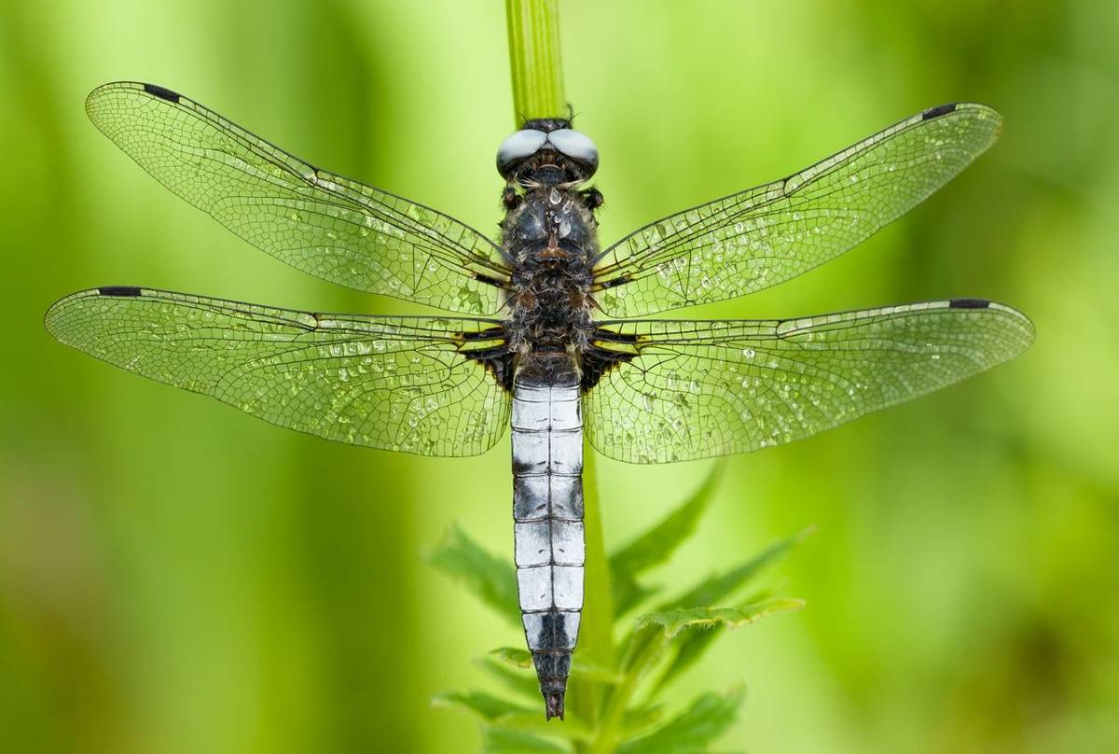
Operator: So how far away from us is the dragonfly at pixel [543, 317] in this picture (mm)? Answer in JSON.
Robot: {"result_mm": 111}
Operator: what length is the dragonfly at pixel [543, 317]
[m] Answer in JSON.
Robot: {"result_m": 0.072}
